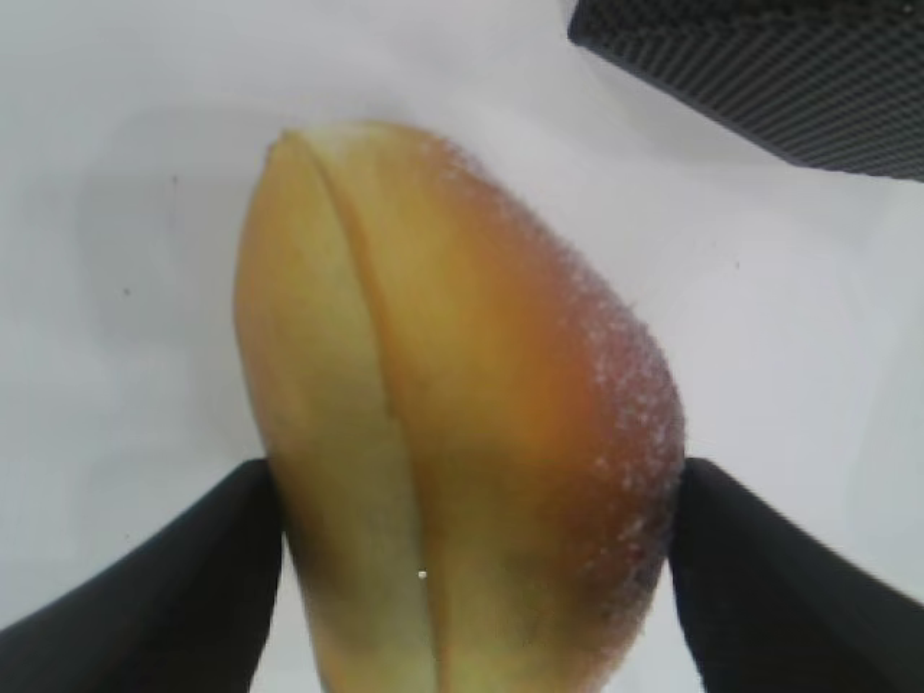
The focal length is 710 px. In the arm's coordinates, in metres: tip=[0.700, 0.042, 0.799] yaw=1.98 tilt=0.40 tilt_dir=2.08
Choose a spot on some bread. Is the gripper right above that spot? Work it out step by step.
Bread: pixel (462, 435)
Going straight down, the gripper lands at: (475, 510)
Error right in the picture ≈ -0.013 m
Error up in the picture ≈ 0.028 m
Picture right, in the arm's axes = (cos(yaw), sin(yaw)) = (cos(1.98), sin(1.98)) = (-0.398, 0.917)
Picture up, in the arm's axes = (-sin(yaw), cos(yaw)) = (-0.917, -0.398)
Move = error right * picture right + error up * picture up = -0.013 * (-0.398, 0.917) + 0.028 * (-0.917, -0.398) = (-0.021, -0.023) m
Target = tip + move = (0.700, 0.042) + (-0.021, -0.023) = (0.679, 0.019) m
Distance to move = sqrt((-0.021)^2 + (-0.023)^2) = 0.031 m
Lined up (within 0.02 m)? 0.031 >= 0.02, so no
